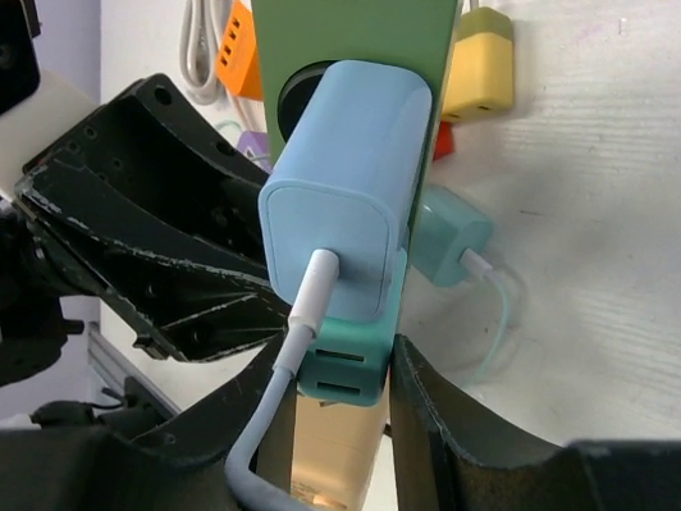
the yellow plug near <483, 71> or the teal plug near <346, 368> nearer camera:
the teal plug
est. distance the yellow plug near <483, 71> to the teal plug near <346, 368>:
17 centimeters
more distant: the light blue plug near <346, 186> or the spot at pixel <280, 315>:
the spot at pixel <280, 315>
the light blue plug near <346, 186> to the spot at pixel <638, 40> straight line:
18 centimeters
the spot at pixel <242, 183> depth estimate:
21 centimeters
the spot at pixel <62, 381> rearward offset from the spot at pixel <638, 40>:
60 centimeters
